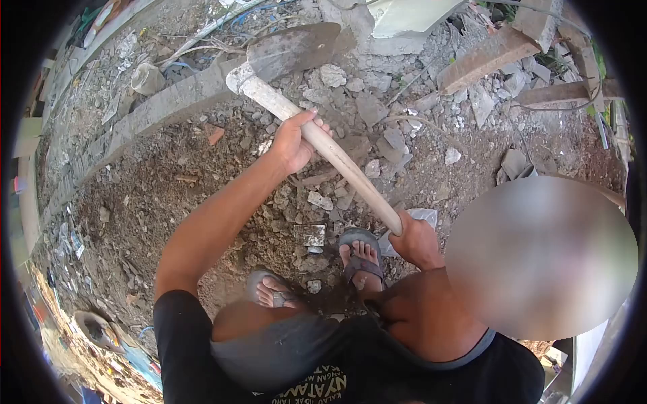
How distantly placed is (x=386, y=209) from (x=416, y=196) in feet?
0.782

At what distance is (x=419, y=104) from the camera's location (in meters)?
0.483

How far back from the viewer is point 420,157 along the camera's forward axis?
0.548 m

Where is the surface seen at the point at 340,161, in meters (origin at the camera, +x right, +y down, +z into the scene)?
(0.025, -0.082, 0.367)

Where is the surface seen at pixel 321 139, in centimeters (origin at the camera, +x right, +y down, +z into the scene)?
(-0.9, -12.2, 36.1)

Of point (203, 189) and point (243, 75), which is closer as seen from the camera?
point (243, 75)

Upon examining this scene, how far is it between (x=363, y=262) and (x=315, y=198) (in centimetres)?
21.8

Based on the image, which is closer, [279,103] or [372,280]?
[279,103]

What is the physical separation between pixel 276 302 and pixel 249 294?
0.299ft

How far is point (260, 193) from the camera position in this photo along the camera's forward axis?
0.321 metres

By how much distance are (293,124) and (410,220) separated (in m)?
0.280

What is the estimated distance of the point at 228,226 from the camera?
286 mm

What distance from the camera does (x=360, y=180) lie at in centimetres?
37.2

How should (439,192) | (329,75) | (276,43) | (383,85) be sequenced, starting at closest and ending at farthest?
1. (276,43)
2. (329,75)
3. (383,85)
4. (439,192)

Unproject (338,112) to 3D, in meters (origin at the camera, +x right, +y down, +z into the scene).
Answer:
(0.033, -0.257, 0.520)

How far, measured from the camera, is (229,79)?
323 mm

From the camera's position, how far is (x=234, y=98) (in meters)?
0.527

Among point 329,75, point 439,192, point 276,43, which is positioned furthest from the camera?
point 439,192

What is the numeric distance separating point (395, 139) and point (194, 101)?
0.560 meters

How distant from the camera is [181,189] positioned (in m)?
0.528

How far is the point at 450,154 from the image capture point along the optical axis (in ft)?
1.756

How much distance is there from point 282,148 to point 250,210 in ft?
0.367

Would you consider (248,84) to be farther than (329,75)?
No
